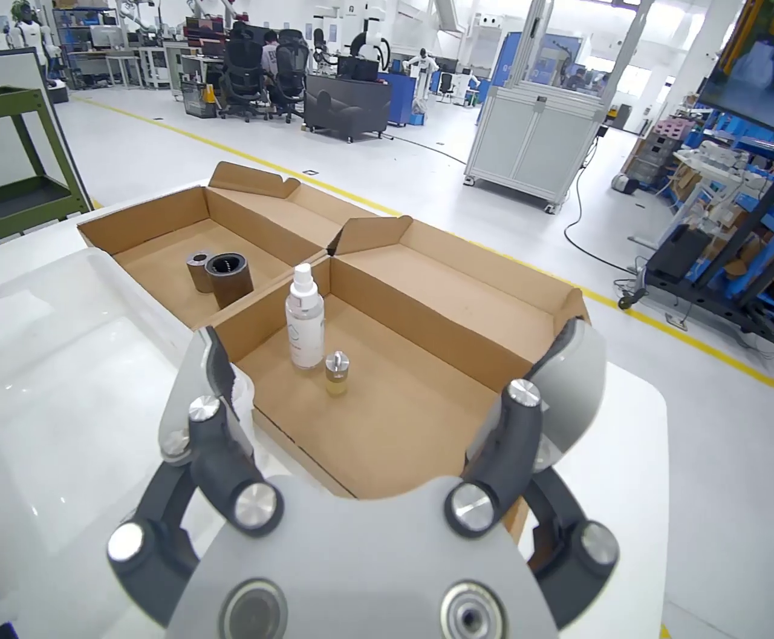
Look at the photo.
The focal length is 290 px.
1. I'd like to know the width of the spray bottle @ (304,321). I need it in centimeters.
3.8cm
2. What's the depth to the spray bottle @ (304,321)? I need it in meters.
0.297m
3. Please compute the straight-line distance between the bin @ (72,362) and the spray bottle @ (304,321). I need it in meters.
0.290m
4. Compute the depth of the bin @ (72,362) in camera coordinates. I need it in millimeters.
321mm
